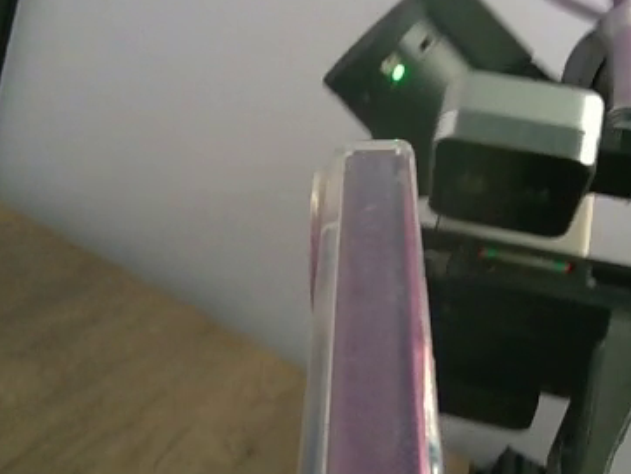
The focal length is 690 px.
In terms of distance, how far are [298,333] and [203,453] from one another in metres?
0.252

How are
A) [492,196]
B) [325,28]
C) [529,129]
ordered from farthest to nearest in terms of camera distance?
[325,28], [492,196], [529,129]

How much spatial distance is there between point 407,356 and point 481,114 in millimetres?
121

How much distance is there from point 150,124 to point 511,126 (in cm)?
67.0

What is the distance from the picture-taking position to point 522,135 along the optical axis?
0.564 ft

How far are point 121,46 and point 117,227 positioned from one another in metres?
0.206

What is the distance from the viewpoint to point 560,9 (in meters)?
0.629

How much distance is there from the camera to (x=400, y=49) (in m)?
0.269

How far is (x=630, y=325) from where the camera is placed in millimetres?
196

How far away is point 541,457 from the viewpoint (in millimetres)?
737

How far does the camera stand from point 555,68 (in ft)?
2.107

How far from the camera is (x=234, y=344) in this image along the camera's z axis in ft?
2.388

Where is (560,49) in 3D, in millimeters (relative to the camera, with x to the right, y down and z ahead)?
(231, -176, 637)

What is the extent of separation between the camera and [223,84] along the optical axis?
756 millimetres

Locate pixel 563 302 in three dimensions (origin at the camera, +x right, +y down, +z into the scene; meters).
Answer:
(0.078, 0.020, 0.207)

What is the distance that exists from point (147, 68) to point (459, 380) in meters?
0.634

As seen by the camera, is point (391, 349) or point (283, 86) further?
point (283, 86)

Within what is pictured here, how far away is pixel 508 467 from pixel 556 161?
62.8 cm

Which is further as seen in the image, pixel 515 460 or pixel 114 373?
pixel 515 460

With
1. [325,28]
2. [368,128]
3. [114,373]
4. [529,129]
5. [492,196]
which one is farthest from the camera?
[325,28]

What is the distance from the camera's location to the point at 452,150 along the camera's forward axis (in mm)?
181

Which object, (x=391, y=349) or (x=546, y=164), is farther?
(x=546, y=164)

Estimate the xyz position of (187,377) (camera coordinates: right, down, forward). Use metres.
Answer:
(-0.119, 0.132, 0.644)
